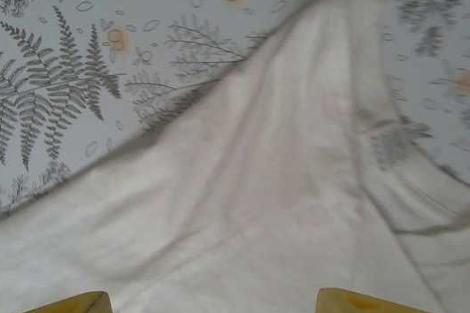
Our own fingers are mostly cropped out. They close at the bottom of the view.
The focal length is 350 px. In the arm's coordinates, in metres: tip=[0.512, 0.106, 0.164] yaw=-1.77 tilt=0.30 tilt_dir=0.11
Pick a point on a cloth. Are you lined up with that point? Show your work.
Cloth: at (288, 187)
Where the gripper would land: (231, 194)
Gap right in the picture ≈ 0.039 m
Gap up in the picture ≈ 0.005 m
Picture right, in the arm's axes = (cos(yaw), sin(yaw)) = (cos(-1.77), sin(-1.77)) = (-0.198, -0.980)
Picture up, in the arm's axes = (-sin(yaw), cos(yaw)) = (0.980, -0.198)
Move = gap right · picture right + gap up · picture up = 0.039 · (-0.198, -0.980) + 0.005 · (0.980, -0.198) = (-0.003, -0.039) m
Goal = tip + move = (0.512, 0.106) + (-0.003, -0.039) = (0.509, 0.067) m
Distance to move = √((-0.003)² + (-0.039)²) = 0.039 m
Lined up (within 0.02 m)? 0.039 ≥ 0.02, so no
